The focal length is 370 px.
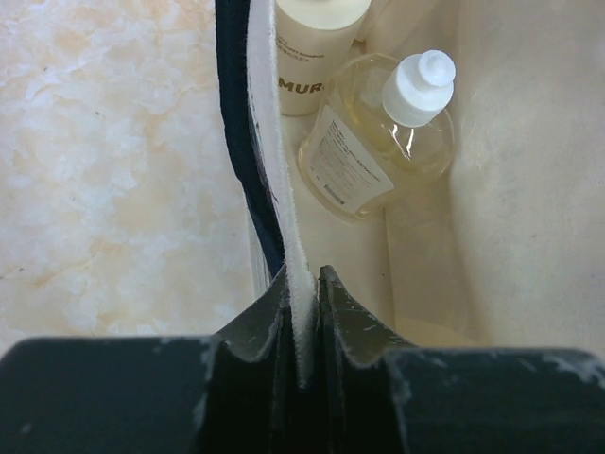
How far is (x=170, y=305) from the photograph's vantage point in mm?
308

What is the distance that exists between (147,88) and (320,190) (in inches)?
7.23

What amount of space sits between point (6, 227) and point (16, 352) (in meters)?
0.339

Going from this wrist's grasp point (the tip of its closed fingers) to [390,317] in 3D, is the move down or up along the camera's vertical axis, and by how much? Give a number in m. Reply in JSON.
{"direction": "down", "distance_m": 0.063}

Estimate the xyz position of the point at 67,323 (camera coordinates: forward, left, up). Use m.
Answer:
(0.292, 0.192, -0.077)

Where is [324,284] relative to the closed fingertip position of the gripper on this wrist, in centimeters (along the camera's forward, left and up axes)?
(-1.8, -0.5, -0.1)

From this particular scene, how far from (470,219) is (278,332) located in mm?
180

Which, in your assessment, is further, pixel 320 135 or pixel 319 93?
pixel 319 93

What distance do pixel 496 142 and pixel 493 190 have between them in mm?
27

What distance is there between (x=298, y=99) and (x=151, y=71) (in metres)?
0.140

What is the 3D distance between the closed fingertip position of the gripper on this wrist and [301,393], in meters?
0.067

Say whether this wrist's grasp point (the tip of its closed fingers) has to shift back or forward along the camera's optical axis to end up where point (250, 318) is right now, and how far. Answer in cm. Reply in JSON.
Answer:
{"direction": "back", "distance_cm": 5.4}

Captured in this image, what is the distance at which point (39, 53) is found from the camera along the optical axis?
32.1 centimetres

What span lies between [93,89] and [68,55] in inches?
1.51

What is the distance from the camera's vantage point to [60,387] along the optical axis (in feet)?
0.106

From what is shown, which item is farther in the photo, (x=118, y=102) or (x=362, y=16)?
(x=118, y=102)

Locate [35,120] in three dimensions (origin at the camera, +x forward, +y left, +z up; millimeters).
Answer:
(312, 232, 91)

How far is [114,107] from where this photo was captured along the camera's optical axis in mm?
325

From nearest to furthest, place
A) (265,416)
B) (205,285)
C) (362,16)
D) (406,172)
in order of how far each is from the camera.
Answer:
(265,416)
(406,172)
(362,16)
(205,285)

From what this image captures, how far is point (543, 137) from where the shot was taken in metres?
0.179

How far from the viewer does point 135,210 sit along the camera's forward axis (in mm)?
315

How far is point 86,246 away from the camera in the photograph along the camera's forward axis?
30.4 centimetres

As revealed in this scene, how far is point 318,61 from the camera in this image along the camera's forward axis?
265 mm

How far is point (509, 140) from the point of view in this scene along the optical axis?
0.196 meters

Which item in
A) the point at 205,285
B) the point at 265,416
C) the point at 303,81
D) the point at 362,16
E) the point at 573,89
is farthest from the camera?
the point at 205,285

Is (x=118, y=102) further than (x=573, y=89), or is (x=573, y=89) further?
(x=118, y=102)

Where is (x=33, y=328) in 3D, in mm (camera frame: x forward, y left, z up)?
(288, 216, -80)
